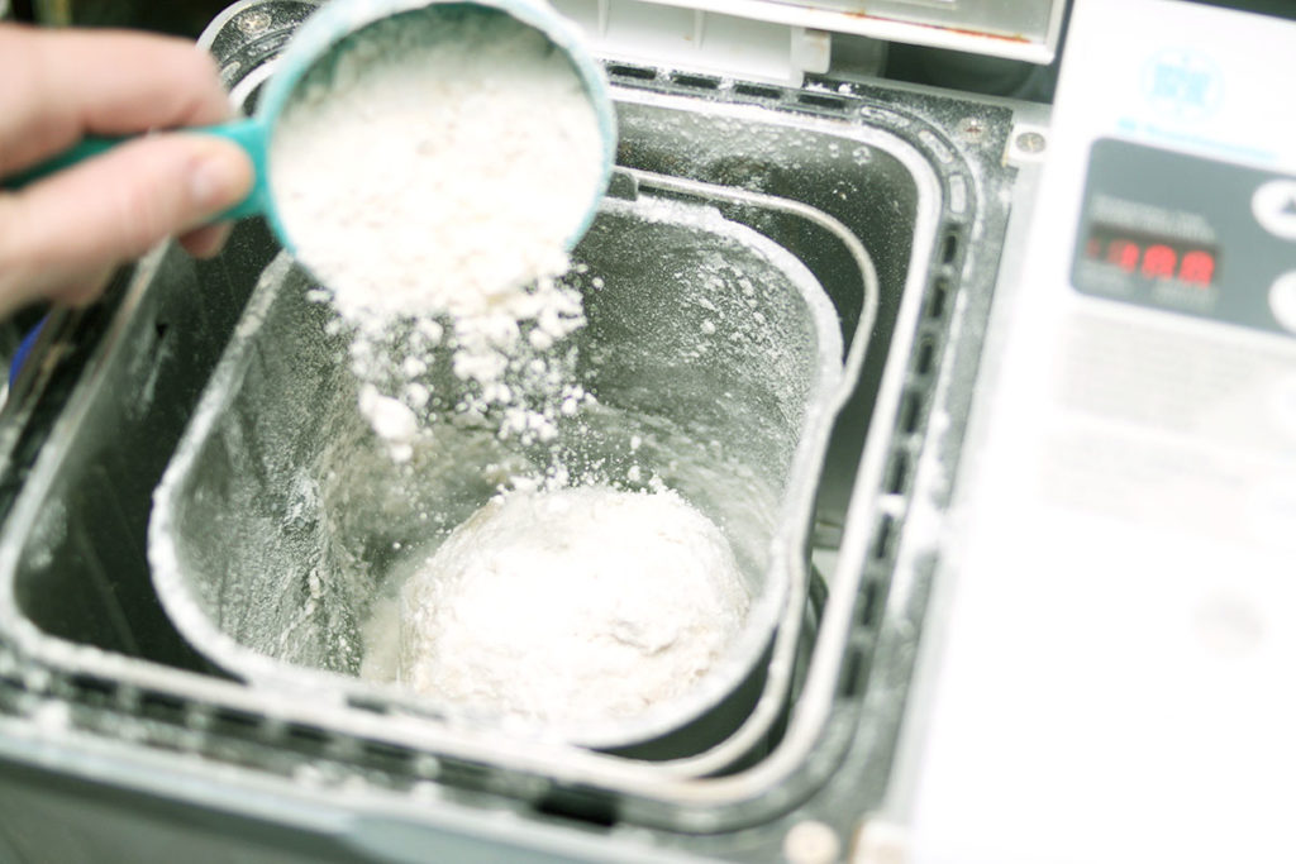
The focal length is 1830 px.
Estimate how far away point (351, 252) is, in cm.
53.2
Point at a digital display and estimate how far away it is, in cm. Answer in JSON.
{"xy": [1152, 257], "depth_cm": 49.5}
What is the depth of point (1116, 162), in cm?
50.8
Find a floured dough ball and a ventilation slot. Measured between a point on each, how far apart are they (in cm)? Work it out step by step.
Floured dough ball: at (571, 605), depth ≈ 62.8 cm
Ventilation slot: at (580, 806), depth ≈ 46.0 cm
Gap in the image plane ≈ 3.6 cm
Depth gap = 62.8 - 46.0 = 16.8 cm
Straight-line distance = sqrt(gap in the image plane^2 + depth gap^2) = sqrt(3.6^2 + 16.8^2) = 17.2 cm
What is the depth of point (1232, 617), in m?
0.456
